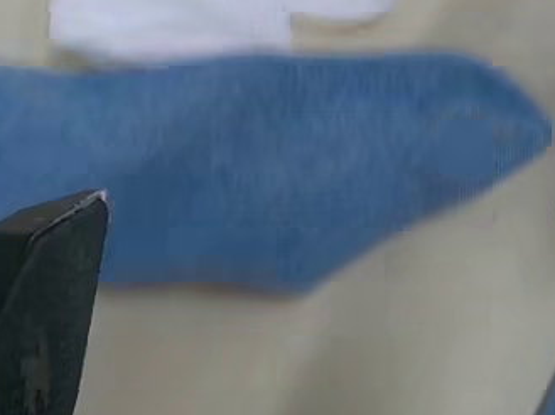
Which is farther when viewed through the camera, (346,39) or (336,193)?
(346,39)

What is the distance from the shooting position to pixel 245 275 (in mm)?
174

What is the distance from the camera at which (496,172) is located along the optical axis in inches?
8.15

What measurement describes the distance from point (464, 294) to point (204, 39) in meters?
0.112

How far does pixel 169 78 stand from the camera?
0.640 ft

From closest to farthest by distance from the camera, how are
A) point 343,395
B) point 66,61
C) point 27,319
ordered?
point 27,319 → point 343,395 → point 66,61

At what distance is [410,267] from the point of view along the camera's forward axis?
188mm

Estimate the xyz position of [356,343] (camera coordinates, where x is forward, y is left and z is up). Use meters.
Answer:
(0.174, -0.020, -0.034)

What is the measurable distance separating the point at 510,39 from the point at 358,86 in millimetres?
86

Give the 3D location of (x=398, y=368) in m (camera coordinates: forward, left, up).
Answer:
(0.173, -0.030, -0.040)

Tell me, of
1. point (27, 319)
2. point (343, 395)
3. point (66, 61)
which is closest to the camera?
point (27, 319)

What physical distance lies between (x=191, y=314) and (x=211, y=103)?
59 mm

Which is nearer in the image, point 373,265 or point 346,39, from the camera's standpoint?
point 373,265

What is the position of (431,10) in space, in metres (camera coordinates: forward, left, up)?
(0.254, -0.060, 0.076)

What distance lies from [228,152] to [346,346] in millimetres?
59

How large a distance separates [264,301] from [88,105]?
75 mm

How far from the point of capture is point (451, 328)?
0.181 m

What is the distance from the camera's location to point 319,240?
0.180 metres

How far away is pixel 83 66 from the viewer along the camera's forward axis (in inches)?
8.09

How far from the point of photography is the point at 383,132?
0.197 meters

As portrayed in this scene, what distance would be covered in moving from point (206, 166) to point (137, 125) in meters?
0.023

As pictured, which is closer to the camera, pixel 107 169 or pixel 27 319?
pixel 27 319

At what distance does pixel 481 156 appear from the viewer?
0.675 feet
